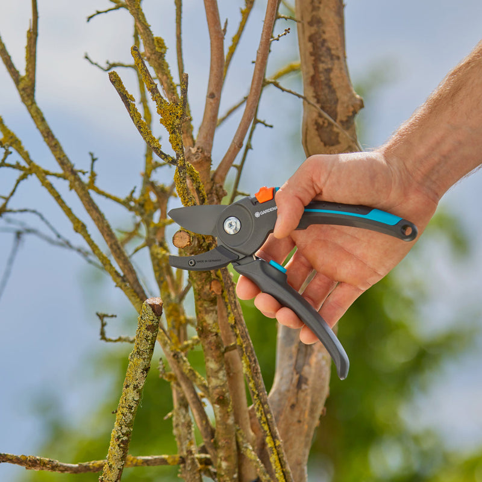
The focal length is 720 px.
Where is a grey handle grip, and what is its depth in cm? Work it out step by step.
Position in the image: (296, 303)
Opposite edges: (249, 259), (348, 367)
Size in pixels = √((348 − 249)² + (367 − 259)²) = 147 px
Real size ≈ 11.9 cm
Distance = focal length × real size / size in pixels = 720 × 11.9 / 147 = 58.3 cm
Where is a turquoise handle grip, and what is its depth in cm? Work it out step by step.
Position in the image: (358, 219)
Opposite edges: (305, 211), (417, 230)
Size in pixels = √((417 − 305)² + (230 − 211)²) = 114 px
Real size ≈ 8.8 cm
Distance = focal length × real size / size in pixels = 720 × 8.8 / 114 = 55.6 cm
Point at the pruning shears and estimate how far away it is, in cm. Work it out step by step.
Position in the image: (253, 234)
Opposite edges: (170, 215), (412, 239)
Size in pixels = √((412 − 170)² + (239 − 215)²) = 243 px
Real size ≈ 19.9 cm
Distance = focal length × real size / size in pixels = 720 × 19.9 / 243 = 59.0 cm
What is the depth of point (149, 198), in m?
0.784
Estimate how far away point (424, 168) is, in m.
0.613
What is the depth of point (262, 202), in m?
0.588
